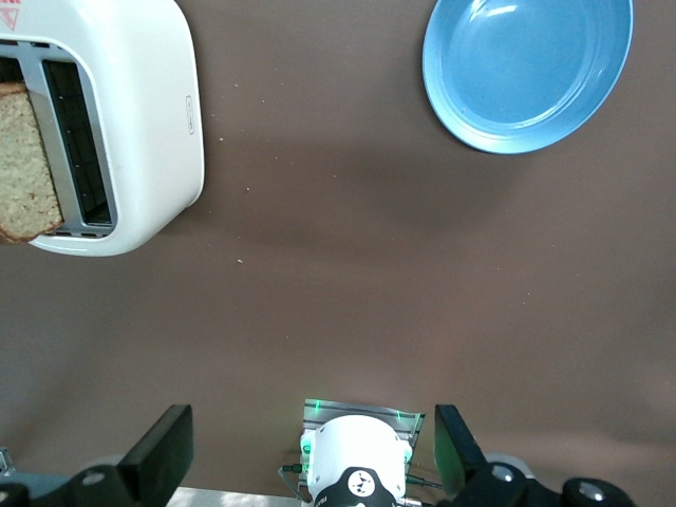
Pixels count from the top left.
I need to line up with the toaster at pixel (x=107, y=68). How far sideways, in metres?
0.159 m to the left

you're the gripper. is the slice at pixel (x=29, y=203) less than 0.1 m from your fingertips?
no

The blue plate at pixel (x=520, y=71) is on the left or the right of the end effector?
right

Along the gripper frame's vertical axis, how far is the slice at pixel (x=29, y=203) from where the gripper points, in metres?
0.091 m up

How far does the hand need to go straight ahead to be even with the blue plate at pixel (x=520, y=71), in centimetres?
approx. 28.1 cm

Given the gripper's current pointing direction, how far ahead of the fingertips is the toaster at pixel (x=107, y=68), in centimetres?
approx. 14.4 cm

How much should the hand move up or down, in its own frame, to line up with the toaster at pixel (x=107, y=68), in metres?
0.187 m up

